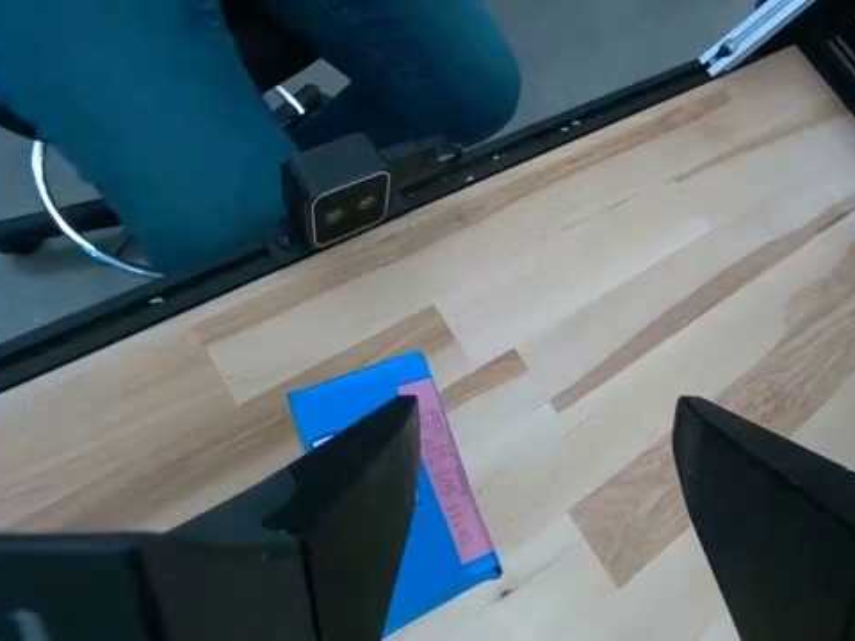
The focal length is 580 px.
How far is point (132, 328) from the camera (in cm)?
27.5
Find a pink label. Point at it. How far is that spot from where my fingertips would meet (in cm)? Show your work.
Where the fingertips would meet: at (553, 422), depth ≈ 10.9 cm
Pink label: at (437, 438), depth ≈ 17.3 cm
Forward = object depth - fingertip depth = 17.3 - 10.9 = 6.4 cm
Right of the fingertips ≈ -2.9 cm
Down from the fingertips ≈ 1.6 cm
Distance = √(forward² + right² + down²) = √(6.4² + (-2.9)² + 1.6²) = 7.2 cm
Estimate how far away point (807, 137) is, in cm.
46.2
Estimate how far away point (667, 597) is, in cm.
30.0
